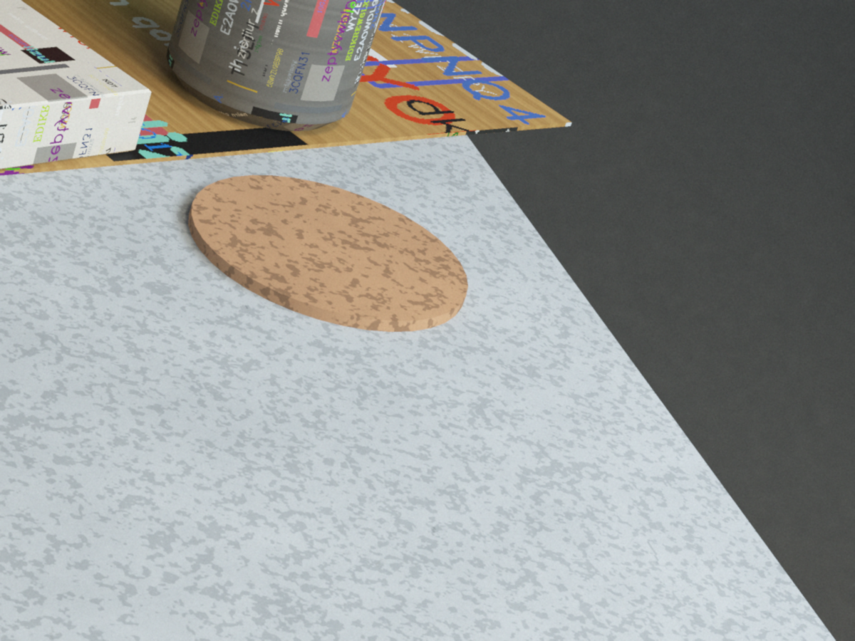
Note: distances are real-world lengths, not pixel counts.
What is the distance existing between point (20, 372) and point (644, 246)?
273.1 centimetres

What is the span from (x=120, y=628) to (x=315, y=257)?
0.727 feet

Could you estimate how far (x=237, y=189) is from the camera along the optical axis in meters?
0.767

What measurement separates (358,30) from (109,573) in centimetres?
30.9

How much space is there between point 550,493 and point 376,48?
0.319 metres

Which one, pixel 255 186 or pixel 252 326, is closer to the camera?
pixel 252 326

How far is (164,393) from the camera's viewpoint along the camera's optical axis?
2.112 ft

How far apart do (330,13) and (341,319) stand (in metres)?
0.141

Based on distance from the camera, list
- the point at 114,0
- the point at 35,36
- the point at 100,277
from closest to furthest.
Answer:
the point at 100,277 → the point at 35,36 → the point at 114,0

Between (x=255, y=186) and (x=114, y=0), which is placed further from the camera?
(x=114, y=0)

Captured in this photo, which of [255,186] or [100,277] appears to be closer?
[100,277]

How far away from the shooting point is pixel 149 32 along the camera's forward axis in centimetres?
87.1

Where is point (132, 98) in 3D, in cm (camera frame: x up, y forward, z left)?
(7.3, 75.8, 9.7)

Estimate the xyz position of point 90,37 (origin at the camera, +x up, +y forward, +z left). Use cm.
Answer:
(10.4, 84.9, 12.4)

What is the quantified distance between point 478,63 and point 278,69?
0.164m

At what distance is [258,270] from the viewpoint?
0.720m

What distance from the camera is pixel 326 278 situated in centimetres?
73.0

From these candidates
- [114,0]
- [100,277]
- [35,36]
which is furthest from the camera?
[114,0]

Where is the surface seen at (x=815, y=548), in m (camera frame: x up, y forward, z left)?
(-0.265, 2.691, -0.451)

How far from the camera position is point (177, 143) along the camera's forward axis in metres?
0.790

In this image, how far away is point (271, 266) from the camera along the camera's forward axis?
2.379 feet

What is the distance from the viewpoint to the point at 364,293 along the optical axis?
729 millimetres

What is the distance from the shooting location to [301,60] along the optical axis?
810 millimetres
